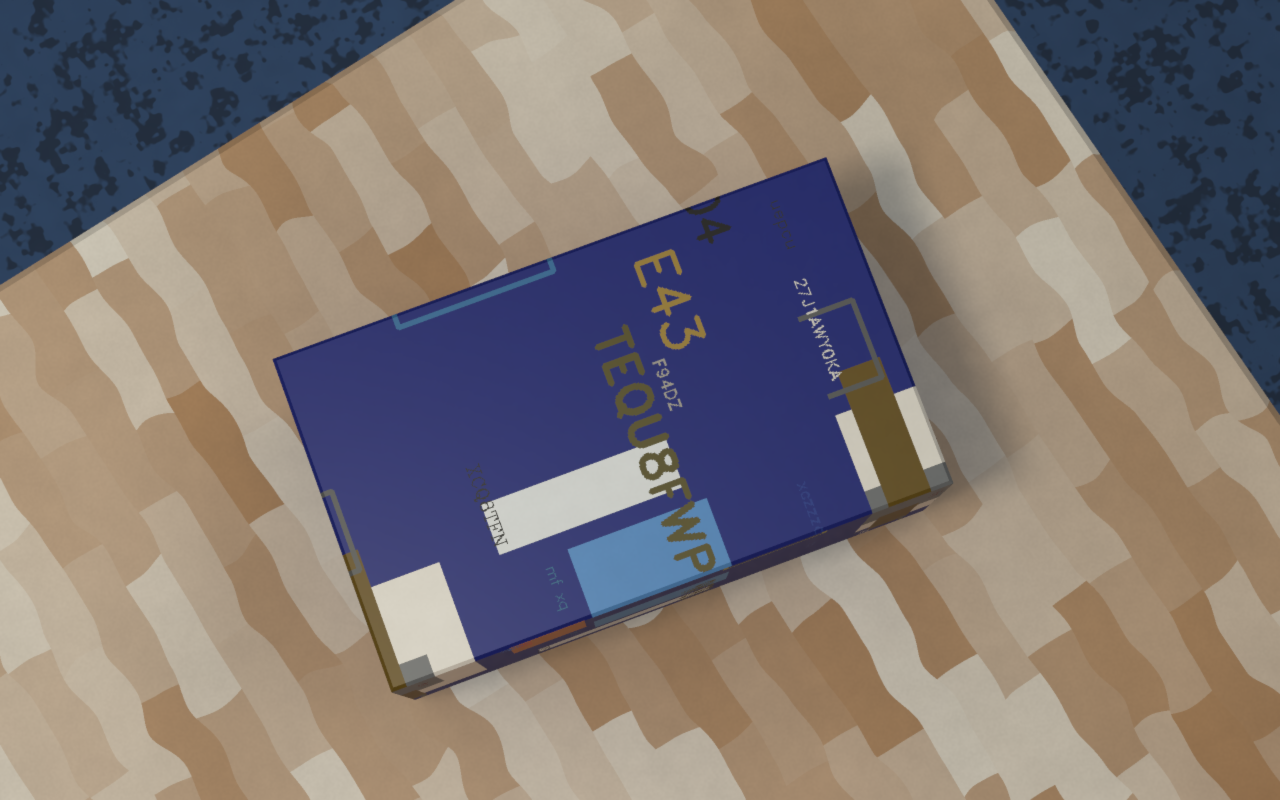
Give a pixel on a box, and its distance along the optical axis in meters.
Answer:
(612, 430), 0.568 meters

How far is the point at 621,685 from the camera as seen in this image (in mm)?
623

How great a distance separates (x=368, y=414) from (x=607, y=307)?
0.183ft

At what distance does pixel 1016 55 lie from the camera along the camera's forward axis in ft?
2.113

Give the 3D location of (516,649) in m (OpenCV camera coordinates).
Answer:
(-0.027, 0.054, 0.575)

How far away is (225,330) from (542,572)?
118 mm

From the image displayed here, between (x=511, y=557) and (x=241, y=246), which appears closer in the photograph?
(x=511, y=557)

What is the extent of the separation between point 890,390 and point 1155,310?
0.320 ft

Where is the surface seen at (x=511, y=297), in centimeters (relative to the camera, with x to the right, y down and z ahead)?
(-2.8, -2.2, 57.2)

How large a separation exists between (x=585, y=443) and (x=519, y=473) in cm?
1.5

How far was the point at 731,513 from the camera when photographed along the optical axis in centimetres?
56.6

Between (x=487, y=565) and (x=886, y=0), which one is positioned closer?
(x=487, y=565)

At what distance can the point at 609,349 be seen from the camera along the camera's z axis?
22.47 inches

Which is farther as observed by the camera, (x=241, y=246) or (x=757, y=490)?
(x=241, y=246)

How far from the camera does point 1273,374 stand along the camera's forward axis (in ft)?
4.857

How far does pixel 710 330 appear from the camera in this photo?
0.571 meters

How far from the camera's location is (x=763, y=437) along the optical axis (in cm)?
56.8

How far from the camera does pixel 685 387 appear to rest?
57.0 cm
